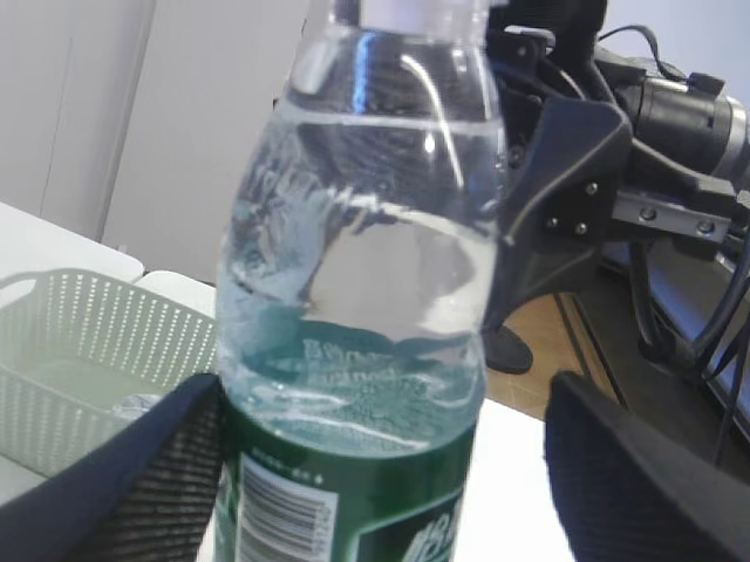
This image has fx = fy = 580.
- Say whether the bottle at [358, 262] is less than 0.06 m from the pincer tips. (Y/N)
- Y
